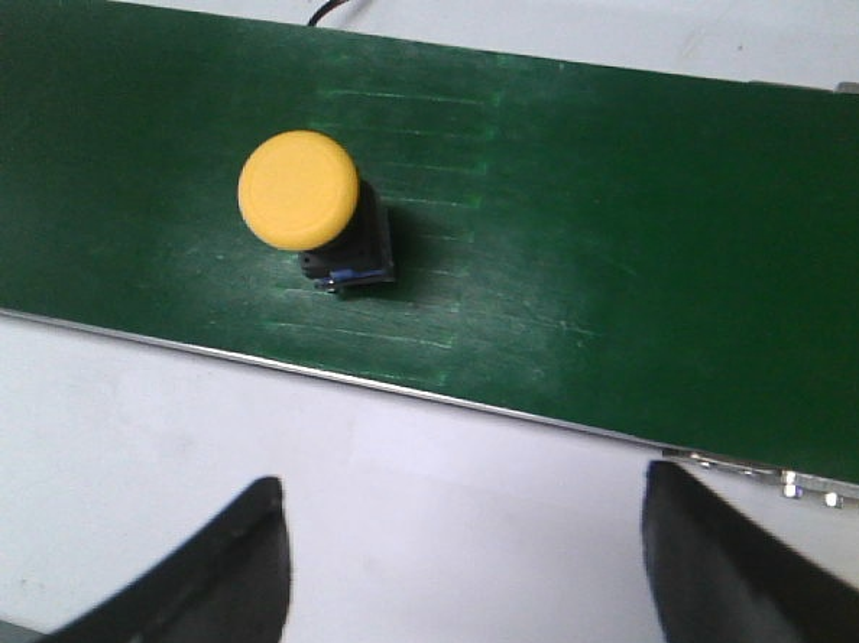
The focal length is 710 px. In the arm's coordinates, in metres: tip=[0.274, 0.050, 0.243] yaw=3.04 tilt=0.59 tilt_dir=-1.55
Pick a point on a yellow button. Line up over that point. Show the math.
Yellow button: pixel (300, 181)
Where the gripper would land: (514, 505)
Error right in the image: about -0.059 m
Error up in the image: about 0.101 m
Image right, in the arm's axes = (cos(yaw), sin(yaw)) = (cos(3.04), sin(3.04)) = (-0.995, 0.101)
Image up, in the arm's axes = (-sin(yaw), cos(yaw)) = (-0.101, -0.995)
Move = error right * image right + error up * image up = -0.059 * (-0.995, 0.101) + 0.101 * (-0.101, -0.995) = (0.049, -0.106) m
Goal = tip + move = (0.274, 0.050) + (0.049, -0.106) = (0.323, -0.056) m
Length of the move = sqrt(0.049^2 + (-0.106)^2) = 0.117 m
Lined up to begin with (within 0.02 m)? 0.117 >= 0.02, so no
